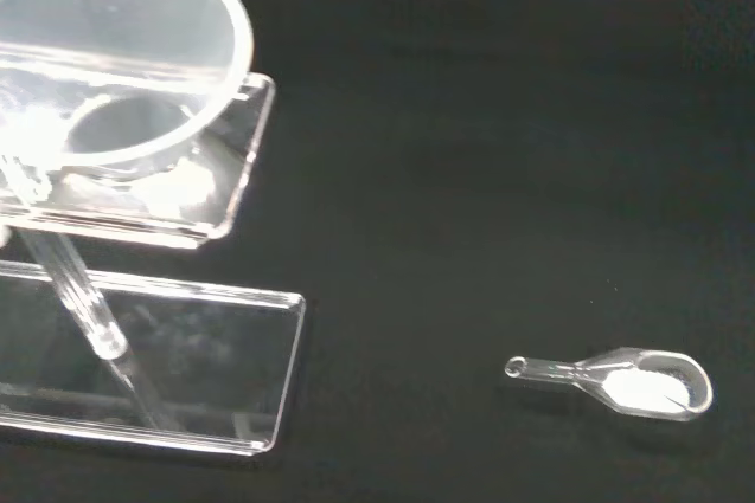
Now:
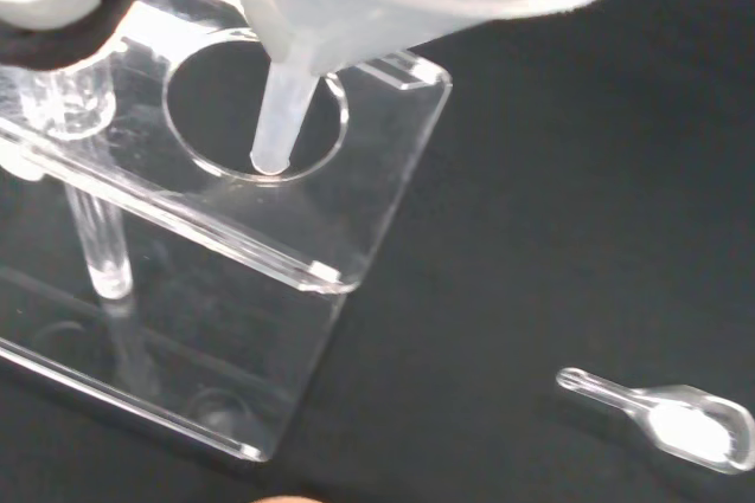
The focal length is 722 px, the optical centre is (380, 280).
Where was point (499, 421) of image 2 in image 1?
[458, 421]
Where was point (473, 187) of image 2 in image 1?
[400, 223]
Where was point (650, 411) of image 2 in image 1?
[599, 379]
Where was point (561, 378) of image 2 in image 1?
[507, 368]
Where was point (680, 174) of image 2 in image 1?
[592, 164]
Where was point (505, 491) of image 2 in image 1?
[474, 482]
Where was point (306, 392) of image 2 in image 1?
[276, 433]
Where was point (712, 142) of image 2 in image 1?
[618, 128]
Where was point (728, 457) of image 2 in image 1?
[686, 405]
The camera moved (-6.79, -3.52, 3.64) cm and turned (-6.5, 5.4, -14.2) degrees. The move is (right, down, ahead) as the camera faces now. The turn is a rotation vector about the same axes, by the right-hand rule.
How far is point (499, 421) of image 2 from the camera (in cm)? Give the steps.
Same point in image 1: (458, 421)
Lens distortion: small
Without the rotation = (458, 421) rotated by (6.5, -5.4, 14.2) degrees = (363, 344)
Shift in x = 363 − 499 = -136 px
Pixels from centre = 363 − 380 = -17 px
Depth = (focal length × move right − pixels from centre × move ahead) / shift = (722 × (-6.79) − (-17) × 3.64) / (-136) = (-4902.38 − (-61.88)) / (-136) = -4840.5 / (-136) = 35.6 cm
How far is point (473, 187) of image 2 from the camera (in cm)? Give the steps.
Same point in image 1: (400, 223)
Lens distortion: small
Without the rotation = (400, 223) rotated by (6.5, -5.4, 14.2) degrees = (356, 139)
Shift in x = 356 − 473 = -117 px
Pixels from centre = 356 − 380 = -24 px
Depth = (focal length × move right − pixels from centre × move ahead) / shift = (722 × (-6.79) − (-24) × 3.64) / (-117) = (-4902.38 − (-87.36)) / (-117) = -4815.02 / (-117) = 41.2 cm
